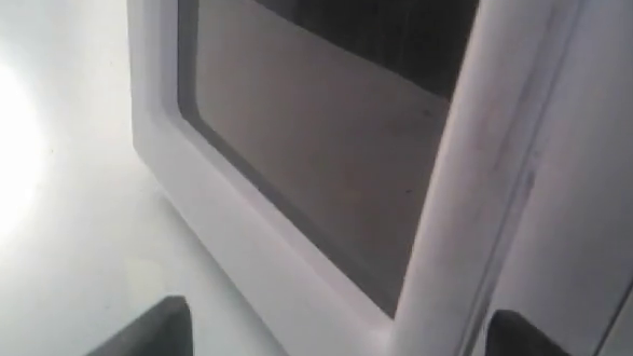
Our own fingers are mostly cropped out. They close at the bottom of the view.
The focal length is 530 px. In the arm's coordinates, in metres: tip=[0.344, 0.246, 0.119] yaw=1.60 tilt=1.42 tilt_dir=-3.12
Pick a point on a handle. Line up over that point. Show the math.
Handle: at (453, 289)
Spot straight below the gripper: below the picture
Error right in the picture ≈ 0.027 m
Error up in the picture ≈ 0.016 m
Picture right, in the arm's axes = (cos(yaw), sin(yaw)) = (cos(1.60), sin(1.60)) = (-0.029, 1.000)
Picture up, in the arm's axes = (-sin(yaw), cos(yaw)) = (-1.000, -0.029)
Move = error right × picture right + error up × picture up = 0.027 × (-0.029, 1.000) + 0.016 × (-1.000, -0.029) = (-0.017, 0.027) m
Target = tip + move = (0.344, 0.246) + (-0.017, 0.027) = (0.327, 0.273) m
Distance to move = √((-0.017)² + 0.027²) = 0.032 m
Lined up already (within 0.02 m)? 0.032 ≥ 0.02, so no
